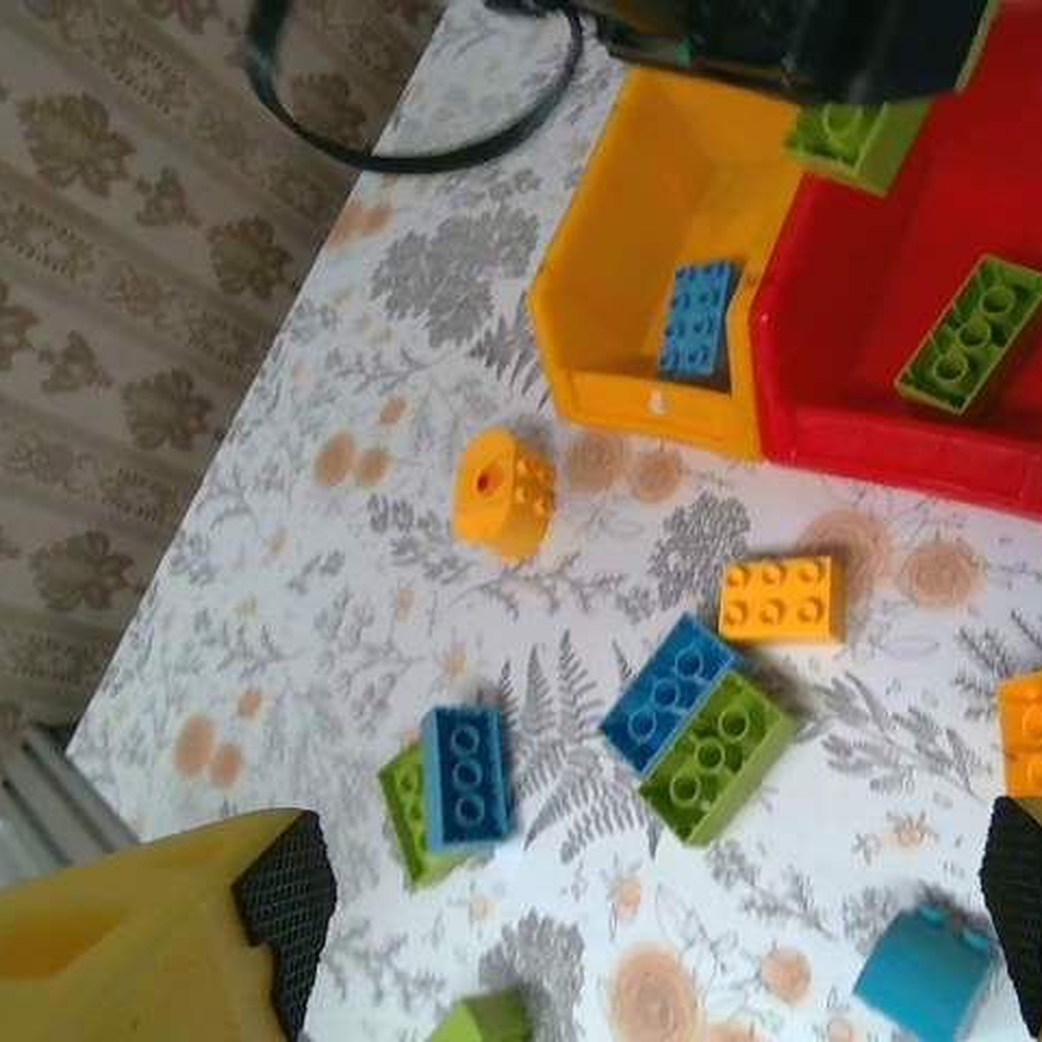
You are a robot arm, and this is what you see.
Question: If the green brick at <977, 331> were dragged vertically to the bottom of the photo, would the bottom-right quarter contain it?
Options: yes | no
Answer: yes

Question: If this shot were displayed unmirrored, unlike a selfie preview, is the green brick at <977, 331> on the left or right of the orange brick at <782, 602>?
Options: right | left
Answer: right

